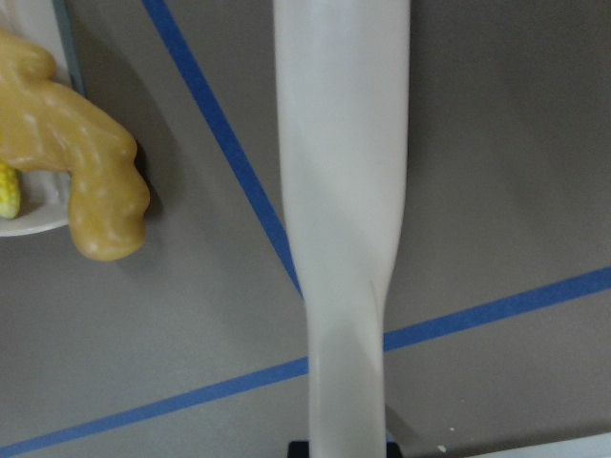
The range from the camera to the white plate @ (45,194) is 24 cm.
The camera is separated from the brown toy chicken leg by 20 cm.
